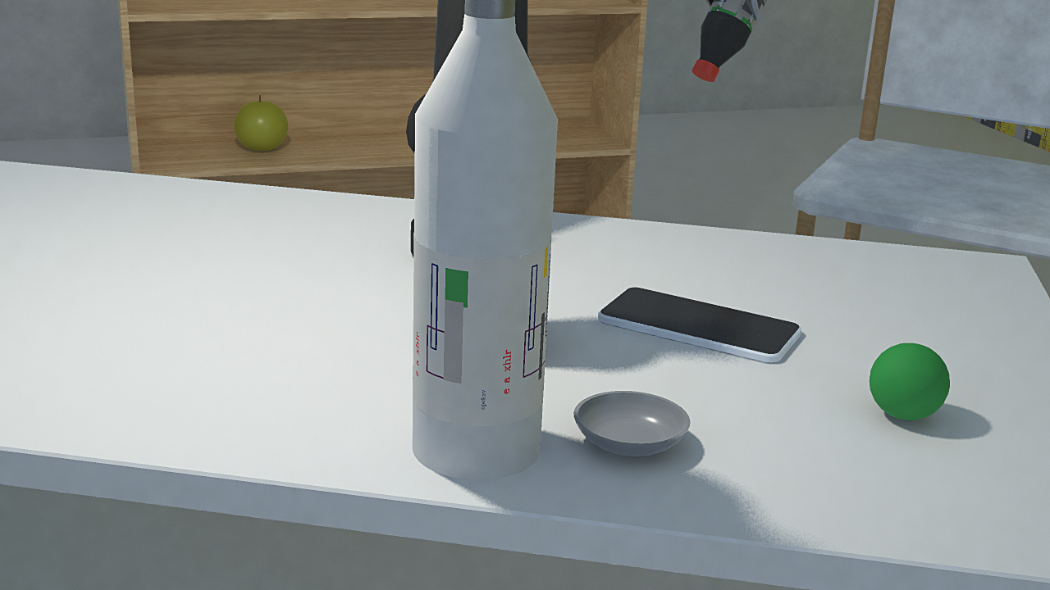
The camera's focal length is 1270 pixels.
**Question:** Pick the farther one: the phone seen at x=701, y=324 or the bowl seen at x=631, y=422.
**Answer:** phone

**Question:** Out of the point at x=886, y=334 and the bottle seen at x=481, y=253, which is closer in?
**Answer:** bottle seen at x=481, y=253

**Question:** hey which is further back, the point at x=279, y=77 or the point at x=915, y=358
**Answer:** point at x=279, y=77

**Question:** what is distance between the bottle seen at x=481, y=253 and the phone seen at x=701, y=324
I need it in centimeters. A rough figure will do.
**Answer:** 34

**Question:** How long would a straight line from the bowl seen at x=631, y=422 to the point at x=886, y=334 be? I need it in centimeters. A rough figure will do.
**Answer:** 30

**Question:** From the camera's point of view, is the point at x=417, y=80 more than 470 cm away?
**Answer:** nope

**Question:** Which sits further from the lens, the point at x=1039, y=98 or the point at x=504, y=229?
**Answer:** point at x=1039, y=98

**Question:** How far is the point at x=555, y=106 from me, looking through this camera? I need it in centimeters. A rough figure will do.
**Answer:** 224

